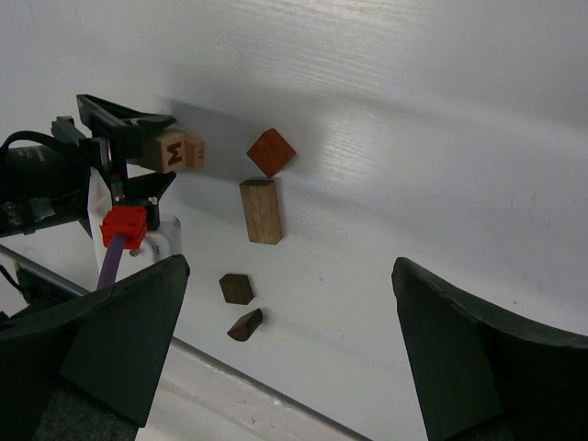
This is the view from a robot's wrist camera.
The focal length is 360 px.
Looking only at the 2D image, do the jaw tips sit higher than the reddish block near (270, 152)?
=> No.
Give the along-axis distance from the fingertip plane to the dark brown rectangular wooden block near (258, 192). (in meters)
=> Ignoring sideways offset, the dark brown rectangular wooden block near (258, 192) is ahead of the fingertips along the gripper's axis by 0.142 meters.
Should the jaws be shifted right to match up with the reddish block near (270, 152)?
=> No
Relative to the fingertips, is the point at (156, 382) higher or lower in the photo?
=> The point at (156, 382) is lower in the photo.
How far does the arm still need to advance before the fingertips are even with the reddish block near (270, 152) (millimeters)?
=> The along-axis distance from the fingertips to the reddish block near (270, 152) works out to 153 millimeters.
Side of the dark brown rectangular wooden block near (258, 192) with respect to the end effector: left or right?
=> The side of the gripper that the dark brown rectangular wooden block near (258, 192) is on is the left.
